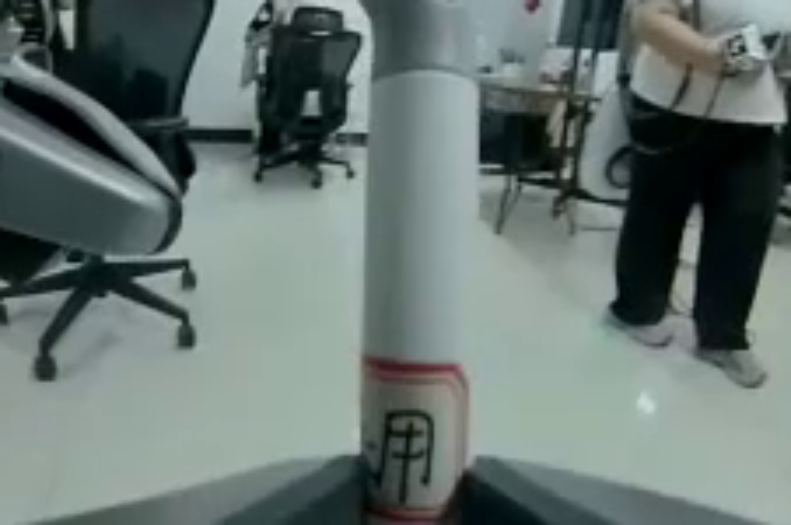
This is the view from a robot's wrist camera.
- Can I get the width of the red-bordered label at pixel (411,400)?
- 0.8 inches
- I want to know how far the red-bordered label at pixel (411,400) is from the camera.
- 4.0 inches
